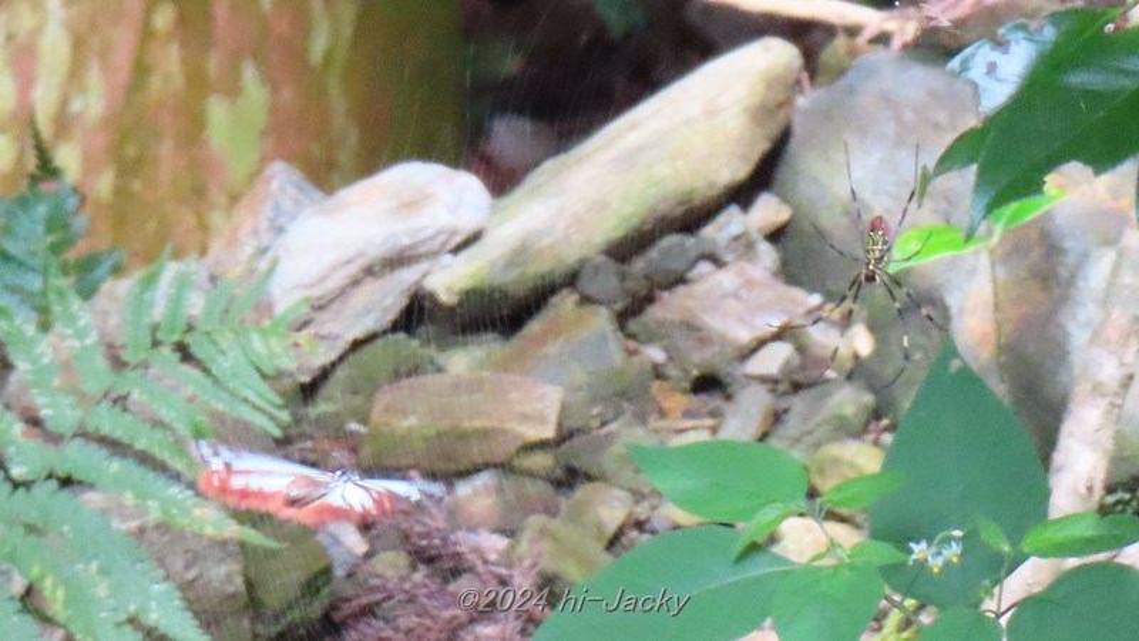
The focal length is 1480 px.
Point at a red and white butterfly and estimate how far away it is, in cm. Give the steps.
Pixel: (302, 487)
Endpoints: (200, 473), (442, 493)
Size in pixels = √((442 − 200)² + (493 − 473)²) = 243 px
Real size ≈ 9.5 cm
Distance = focal length × real size / size in pixels = 1480 × 9.5 / 243 = 57.9 cm
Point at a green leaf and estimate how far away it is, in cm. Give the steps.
Pixel: (958, 485)
Endpoints: (947, 607), (950, 342)
Size in pixels = √((950 − 947)² + (607 − 342)²) = 265 px
Real size ≈ 8.5 cm
Distance = focal length × real size / size in pixels = 1480 × 8.5 / 265 = 47.5 cm
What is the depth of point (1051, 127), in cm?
41.0
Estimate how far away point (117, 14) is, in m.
0.671
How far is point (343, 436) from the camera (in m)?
0.615
